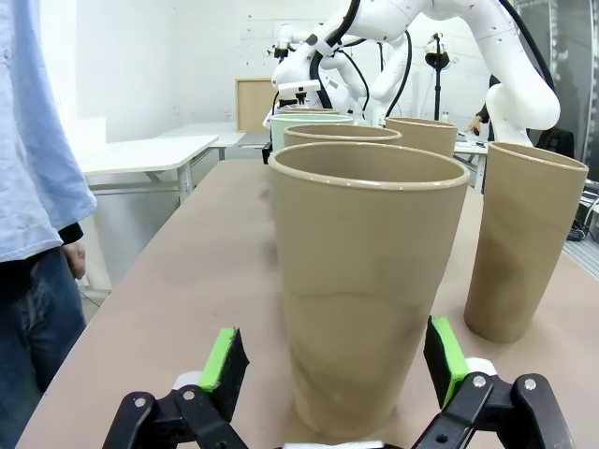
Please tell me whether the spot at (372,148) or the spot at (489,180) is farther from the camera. The farther one is the spot at (489,180).
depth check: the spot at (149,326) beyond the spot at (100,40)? nope
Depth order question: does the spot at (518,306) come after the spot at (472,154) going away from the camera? nope
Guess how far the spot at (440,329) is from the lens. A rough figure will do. The spot at (440,329) sits about 112 millimetres away.
